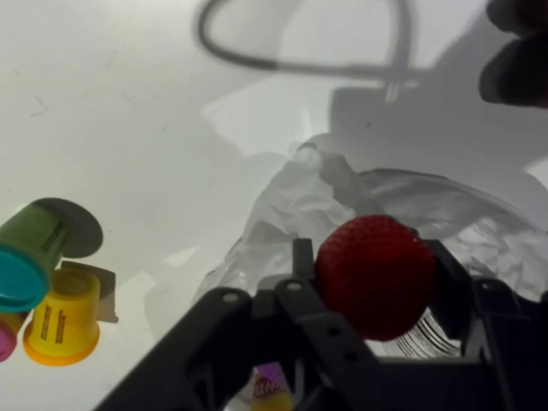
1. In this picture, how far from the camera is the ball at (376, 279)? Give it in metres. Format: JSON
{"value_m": 0.141}
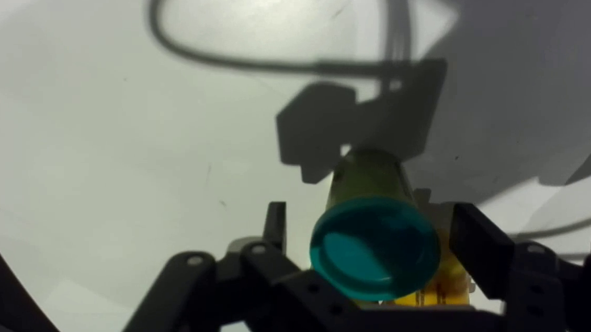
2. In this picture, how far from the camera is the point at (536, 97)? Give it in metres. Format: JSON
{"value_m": 0.166}
